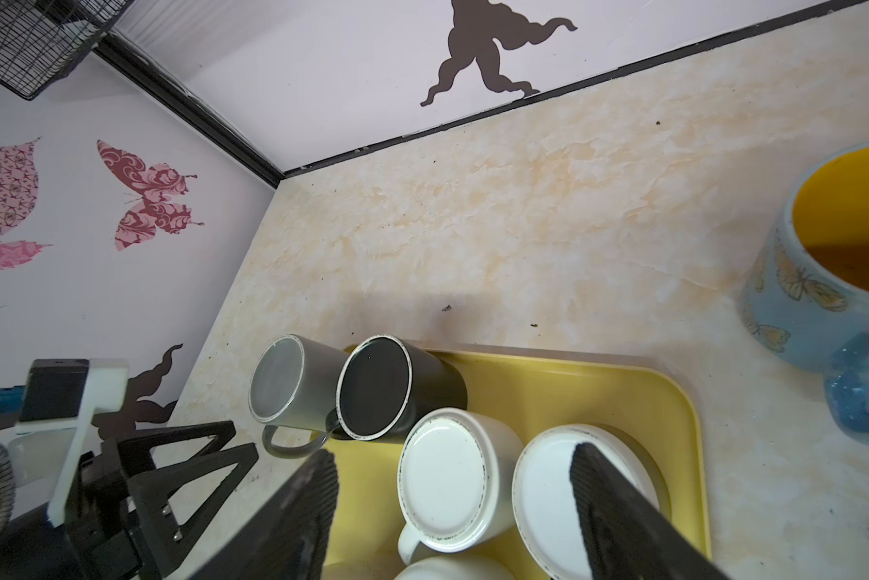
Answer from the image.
Using clock directions with 12 straight ahead, is the blue butterfly mug at pixel column 836, row 298 nearer 9 o'clock or 3 o'clock for someone behind the camera facing the same way?
1. 3 o'clock
2. 9 o'clock
1
If the camera were centred on the black mug at pixel column 396, row 383 and should pan to centre the blue butterfly mug at pixel column 836, row 298, which pan direction would be an error, right or left?
1. left
2. right
1
If someone wrongly assumed the black mug at pixel column 396, row 383 and the blue butterfly mug at pixel column 836, row 298 were equally far from the camera, would they underestimate or overestimate how big the black mug at pixel column 396, row 383 is compared with the blue butterfly mug at pixel column 836, row 298?
1. overestimate
2. underestimate
2
